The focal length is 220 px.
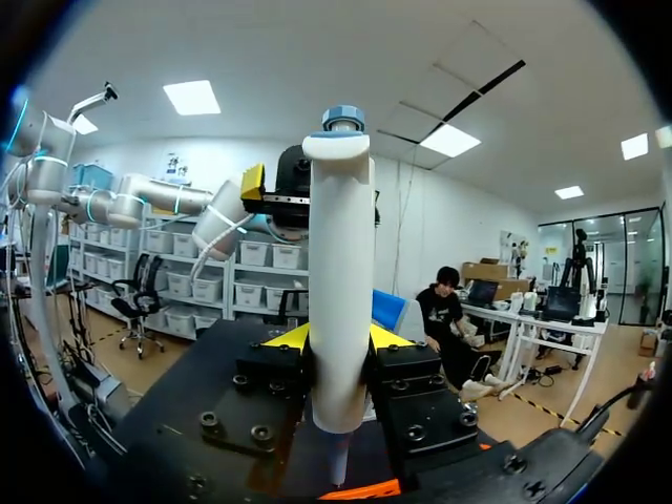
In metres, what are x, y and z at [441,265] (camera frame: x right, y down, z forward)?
(1.557, 0.306, 3.157)

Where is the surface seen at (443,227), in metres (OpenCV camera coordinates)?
(1.619, -0.282, 3.207)

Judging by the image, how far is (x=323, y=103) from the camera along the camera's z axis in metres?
1.936

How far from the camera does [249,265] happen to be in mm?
2040

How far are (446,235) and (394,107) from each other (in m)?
2.141

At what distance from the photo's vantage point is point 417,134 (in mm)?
2325

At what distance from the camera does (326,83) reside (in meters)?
1.628

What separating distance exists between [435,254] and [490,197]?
6.233 ft

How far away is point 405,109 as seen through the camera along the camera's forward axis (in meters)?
1.884

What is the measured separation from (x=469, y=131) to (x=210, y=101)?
9.556 ft

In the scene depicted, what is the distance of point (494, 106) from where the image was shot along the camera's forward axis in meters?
1.443

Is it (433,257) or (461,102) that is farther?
(433,257)

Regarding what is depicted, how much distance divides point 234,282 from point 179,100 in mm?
2138

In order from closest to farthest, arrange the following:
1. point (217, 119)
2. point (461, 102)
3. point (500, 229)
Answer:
point (461, 102) < point (217, 119) < point (500, 229)

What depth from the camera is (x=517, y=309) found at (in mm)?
1310

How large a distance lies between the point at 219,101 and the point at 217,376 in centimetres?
253.5

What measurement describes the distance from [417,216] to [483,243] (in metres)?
1.546

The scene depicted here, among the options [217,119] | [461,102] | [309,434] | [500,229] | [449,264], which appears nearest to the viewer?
[309,434]

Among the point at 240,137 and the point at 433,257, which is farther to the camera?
the point at 433,257

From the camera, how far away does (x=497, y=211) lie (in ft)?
11.723

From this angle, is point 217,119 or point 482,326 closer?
point 217,119

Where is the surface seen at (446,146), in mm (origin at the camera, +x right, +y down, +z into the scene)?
(1360, -1263, 2398)

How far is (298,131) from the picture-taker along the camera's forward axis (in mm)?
2507
